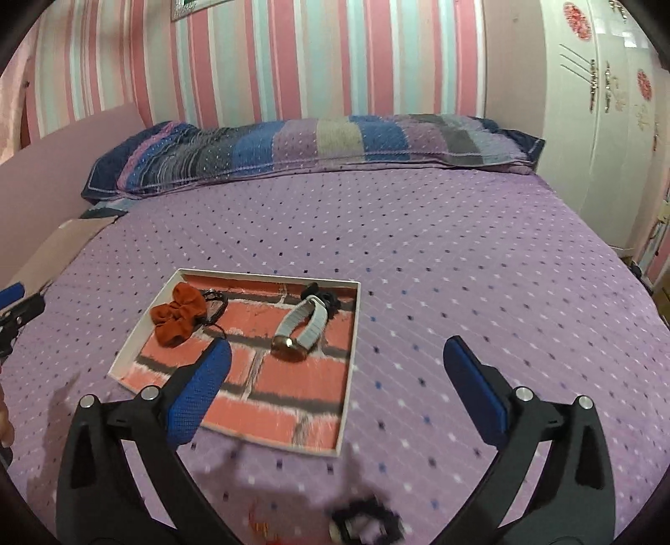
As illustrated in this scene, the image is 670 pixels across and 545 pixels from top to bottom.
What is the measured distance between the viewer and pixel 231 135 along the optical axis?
1066 mm

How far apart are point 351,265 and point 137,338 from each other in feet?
1.263

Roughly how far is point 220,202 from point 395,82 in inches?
46.01

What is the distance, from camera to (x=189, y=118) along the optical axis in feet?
4.182

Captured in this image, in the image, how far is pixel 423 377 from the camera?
281 mm

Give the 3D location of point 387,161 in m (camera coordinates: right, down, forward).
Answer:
(0.189, -0.375, 0.851)

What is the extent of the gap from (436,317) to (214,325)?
32.9 centimetres

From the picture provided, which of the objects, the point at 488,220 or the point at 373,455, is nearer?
the point at 373,455

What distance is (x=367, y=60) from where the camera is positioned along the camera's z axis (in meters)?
1.087

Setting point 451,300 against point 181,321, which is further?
point 451,300

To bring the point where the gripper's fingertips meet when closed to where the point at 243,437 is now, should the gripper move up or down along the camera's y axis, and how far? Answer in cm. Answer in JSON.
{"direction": "down", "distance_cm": 13.6}

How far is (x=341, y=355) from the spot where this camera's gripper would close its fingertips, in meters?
0.200

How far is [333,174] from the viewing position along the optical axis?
2.731 ft

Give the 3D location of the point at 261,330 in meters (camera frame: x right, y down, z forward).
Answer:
(-0.104, 0.089, 0.351)

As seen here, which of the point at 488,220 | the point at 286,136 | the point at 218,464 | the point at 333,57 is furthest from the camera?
the point at 333,57

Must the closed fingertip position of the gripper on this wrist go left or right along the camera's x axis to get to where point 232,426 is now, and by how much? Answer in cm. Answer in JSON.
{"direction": "left", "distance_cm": 11.7}

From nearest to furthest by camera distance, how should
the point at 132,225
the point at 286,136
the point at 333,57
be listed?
the point at 132,225
the point at 286,136
the point at 333,57

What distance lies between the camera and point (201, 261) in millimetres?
488

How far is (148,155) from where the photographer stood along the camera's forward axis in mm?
955

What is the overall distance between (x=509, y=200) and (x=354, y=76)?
108.0 cm

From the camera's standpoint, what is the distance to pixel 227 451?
0.214m

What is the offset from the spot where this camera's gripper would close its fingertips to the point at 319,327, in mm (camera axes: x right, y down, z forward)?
(-18, 34, 169)

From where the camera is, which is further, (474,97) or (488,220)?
(474,97)

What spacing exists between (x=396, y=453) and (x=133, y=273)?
628mm

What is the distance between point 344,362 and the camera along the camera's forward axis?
30.6 centimetres

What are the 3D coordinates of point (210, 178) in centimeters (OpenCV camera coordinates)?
(-47.3, -34.0, 87.2)

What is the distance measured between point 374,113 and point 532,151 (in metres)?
0.883
